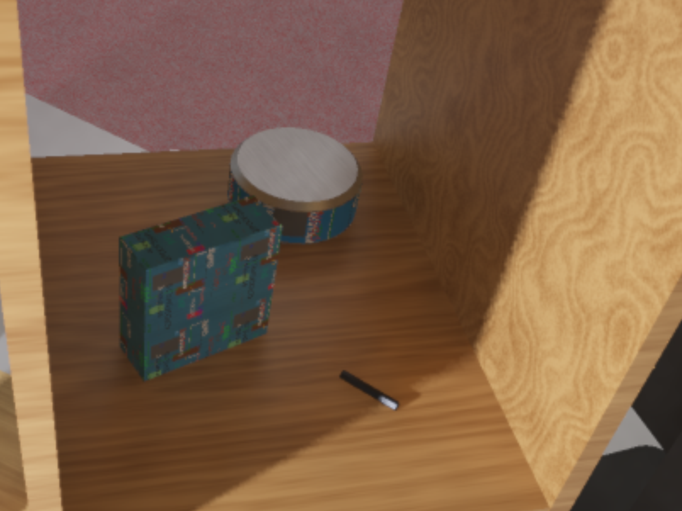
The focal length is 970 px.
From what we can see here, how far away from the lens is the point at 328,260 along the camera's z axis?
0.61 meters

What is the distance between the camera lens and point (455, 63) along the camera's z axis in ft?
1.89

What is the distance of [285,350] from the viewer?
550 millimetres

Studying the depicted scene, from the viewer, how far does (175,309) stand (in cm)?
49.4

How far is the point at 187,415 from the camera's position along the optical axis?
505 millimetres

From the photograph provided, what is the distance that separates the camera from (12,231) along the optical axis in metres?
0.28
